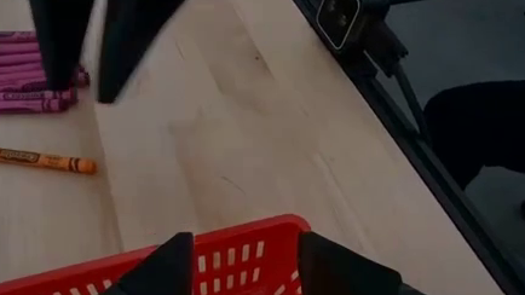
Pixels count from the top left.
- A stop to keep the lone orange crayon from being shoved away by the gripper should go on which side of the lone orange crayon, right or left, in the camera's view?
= left
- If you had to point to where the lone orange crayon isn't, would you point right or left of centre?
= right
